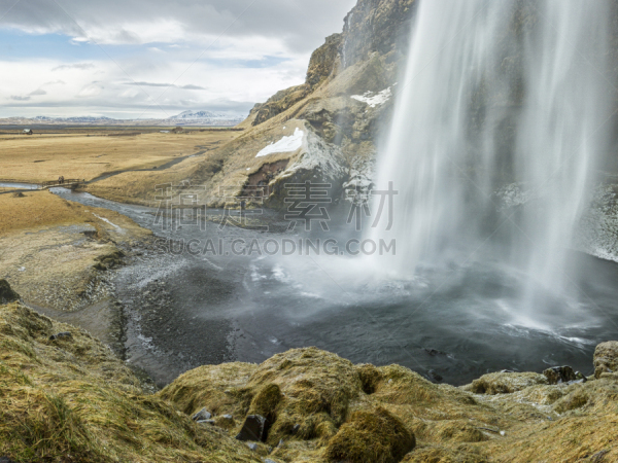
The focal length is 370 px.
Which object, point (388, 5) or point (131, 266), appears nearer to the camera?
point (131, 266)

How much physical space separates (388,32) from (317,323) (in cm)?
4155

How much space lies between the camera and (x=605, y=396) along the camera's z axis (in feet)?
25.0

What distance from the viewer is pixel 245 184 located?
3675 centimetres

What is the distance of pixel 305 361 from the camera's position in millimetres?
9312

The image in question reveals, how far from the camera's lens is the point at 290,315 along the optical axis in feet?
55.7

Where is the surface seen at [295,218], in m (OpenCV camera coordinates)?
(-1.34, -1.16, 32.66)

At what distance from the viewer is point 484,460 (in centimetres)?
517

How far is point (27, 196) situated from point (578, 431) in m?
41.3

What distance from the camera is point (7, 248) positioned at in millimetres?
20072

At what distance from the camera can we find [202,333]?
14857 mm

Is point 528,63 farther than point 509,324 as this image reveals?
Yes

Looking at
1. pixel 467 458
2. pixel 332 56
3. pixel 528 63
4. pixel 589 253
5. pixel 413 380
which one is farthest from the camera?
pixel 332 56

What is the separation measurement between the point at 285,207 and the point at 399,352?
2185 centimetres

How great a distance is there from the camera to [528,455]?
17.1 feet

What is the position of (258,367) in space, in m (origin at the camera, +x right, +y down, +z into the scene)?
(-1.41, 3.66, 10.08)

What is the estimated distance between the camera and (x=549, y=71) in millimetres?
27696

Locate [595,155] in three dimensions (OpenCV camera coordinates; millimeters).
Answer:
(18212, -4900, 25662)

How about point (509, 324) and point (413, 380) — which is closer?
point (413, 380)

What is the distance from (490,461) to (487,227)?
85.8 ft

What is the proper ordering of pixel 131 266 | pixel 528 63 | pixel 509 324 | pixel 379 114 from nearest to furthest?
pixel 509 324 < pixel 131 266 < pixel 528 63 < pixel 379 114

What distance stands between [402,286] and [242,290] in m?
8.16

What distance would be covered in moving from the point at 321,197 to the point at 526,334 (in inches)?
864
